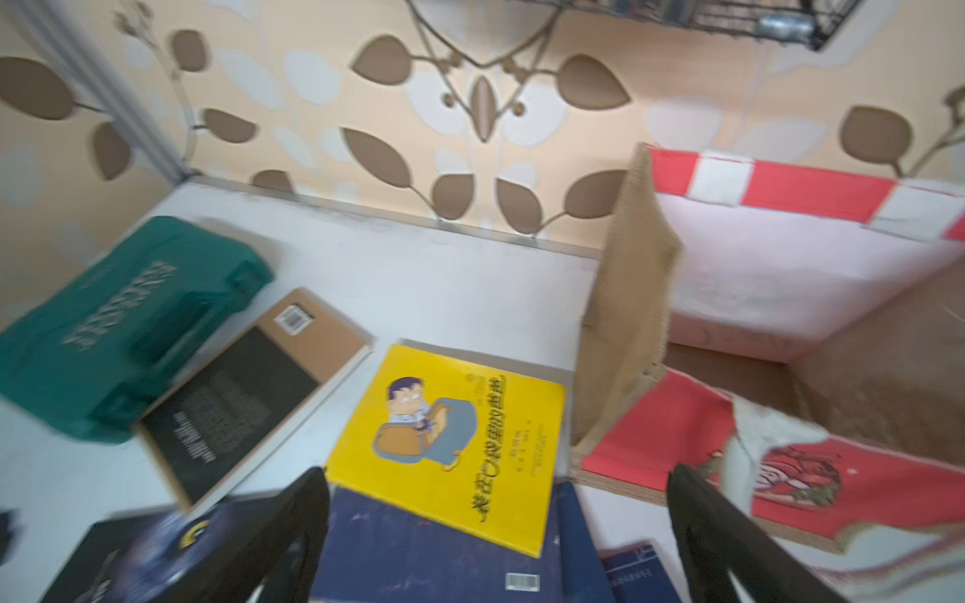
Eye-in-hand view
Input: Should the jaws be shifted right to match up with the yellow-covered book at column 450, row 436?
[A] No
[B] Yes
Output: A
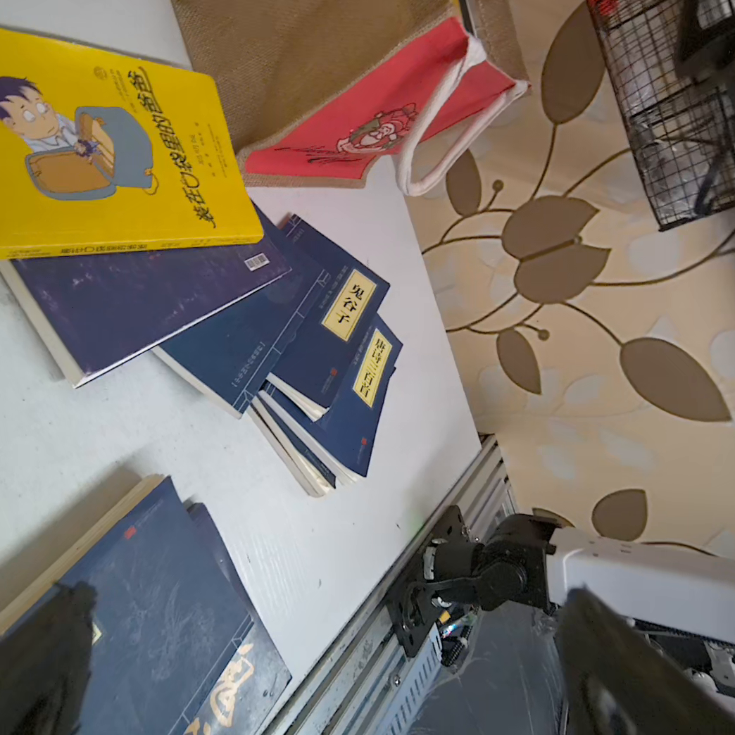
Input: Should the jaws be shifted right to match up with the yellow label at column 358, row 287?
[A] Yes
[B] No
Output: A
